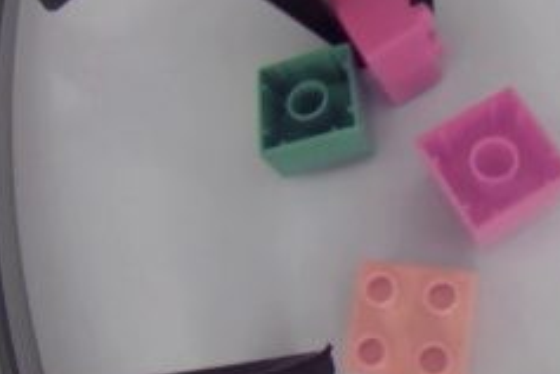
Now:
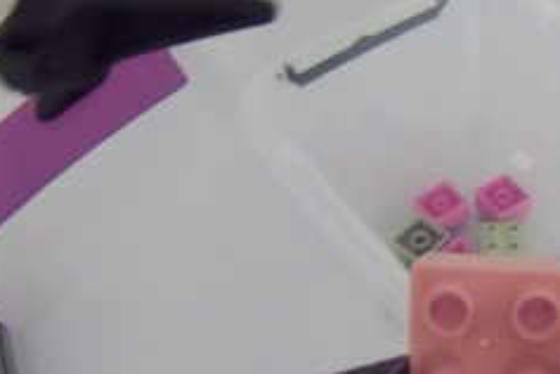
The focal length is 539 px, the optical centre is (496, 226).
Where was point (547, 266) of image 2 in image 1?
moved
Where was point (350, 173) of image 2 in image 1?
out of view
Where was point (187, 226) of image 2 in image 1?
out of view
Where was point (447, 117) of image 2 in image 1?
out of view
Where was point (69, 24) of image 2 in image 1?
moved
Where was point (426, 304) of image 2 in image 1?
moved
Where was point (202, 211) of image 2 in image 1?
out of view
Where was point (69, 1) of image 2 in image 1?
out of view
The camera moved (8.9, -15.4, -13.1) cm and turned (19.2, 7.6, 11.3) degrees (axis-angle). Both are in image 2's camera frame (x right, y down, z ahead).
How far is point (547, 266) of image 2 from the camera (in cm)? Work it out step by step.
In image 1: it moved, so can't triangulate
Estimated depth ≈ 9.5 cm
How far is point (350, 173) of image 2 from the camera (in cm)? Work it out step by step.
In image 1: out of view, so can't triangulate
Estimated depth ≈ 43.3 cm
